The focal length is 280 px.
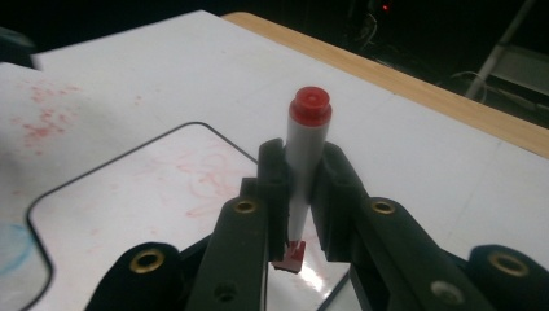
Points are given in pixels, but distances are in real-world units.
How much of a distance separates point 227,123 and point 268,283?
16.8 cm

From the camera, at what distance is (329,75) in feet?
1.22

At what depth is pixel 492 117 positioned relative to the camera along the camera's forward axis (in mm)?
348

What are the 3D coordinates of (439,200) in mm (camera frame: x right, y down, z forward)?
(136, 37, 231)

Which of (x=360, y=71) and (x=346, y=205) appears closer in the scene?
(x=346, y=205)

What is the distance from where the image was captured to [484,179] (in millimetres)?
249

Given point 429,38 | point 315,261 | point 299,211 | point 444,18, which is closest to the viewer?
point 299,211

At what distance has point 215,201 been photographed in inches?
8.56

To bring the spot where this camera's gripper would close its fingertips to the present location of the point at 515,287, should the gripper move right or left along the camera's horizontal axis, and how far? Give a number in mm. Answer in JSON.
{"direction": "right", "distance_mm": 34}

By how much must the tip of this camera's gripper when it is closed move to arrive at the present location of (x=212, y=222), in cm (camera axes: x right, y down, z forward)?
(-5.3, 4.2, 9.1)

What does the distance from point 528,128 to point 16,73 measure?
627 millimetres

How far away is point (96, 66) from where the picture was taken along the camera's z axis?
367 millimetres

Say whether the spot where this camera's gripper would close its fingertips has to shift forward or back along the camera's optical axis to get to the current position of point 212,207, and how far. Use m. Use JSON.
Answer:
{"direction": "forward", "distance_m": 0.100}

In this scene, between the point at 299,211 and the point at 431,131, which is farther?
the point at 431,131

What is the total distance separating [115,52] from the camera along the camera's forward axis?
398 mm

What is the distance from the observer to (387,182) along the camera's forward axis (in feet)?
0.80

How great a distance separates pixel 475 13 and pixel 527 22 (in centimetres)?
21.6

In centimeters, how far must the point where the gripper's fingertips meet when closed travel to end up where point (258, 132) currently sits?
17.5

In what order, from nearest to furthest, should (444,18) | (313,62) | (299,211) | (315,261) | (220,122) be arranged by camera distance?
(299,211)
(315,261)
(220,122)
(313,62)
(444,18)

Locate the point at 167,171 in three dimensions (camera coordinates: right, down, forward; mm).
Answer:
(-90, 14, 238)

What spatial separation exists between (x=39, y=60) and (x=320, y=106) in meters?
0.46

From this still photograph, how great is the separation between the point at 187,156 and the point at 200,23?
1.066 feet

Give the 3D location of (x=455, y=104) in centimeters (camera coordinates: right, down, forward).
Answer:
(23.9, -6.7, 36.8)

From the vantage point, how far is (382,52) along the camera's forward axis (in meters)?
1.76

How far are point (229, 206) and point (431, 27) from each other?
70.73 inches

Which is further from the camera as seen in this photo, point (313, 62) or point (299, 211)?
point (313, 62)

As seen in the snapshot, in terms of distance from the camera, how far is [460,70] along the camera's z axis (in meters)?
1.42
